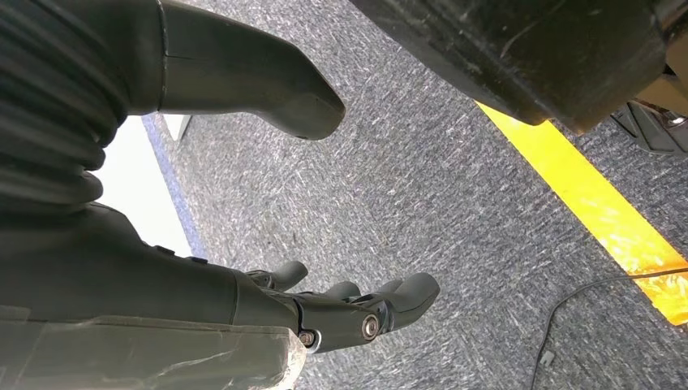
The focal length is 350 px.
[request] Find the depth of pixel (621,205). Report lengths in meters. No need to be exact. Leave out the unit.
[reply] 0.48
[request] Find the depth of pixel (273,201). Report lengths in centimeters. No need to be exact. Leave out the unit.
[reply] 102
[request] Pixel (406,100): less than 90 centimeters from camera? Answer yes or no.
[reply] yes
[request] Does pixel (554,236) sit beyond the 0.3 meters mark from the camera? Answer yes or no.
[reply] yes
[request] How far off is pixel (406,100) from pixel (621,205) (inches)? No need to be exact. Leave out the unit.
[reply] 16
